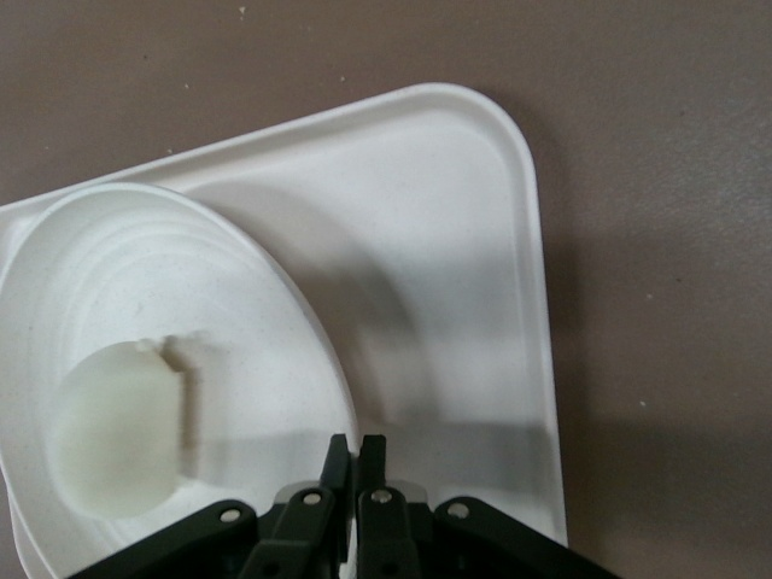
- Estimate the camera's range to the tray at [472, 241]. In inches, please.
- 5.9 inches
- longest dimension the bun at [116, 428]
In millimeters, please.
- 71 millimeters
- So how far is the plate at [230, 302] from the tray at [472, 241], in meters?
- 0.097 meters
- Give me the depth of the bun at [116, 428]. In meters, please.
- 0.178 meters
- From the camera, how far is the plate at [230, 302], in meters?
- 0.184 meters
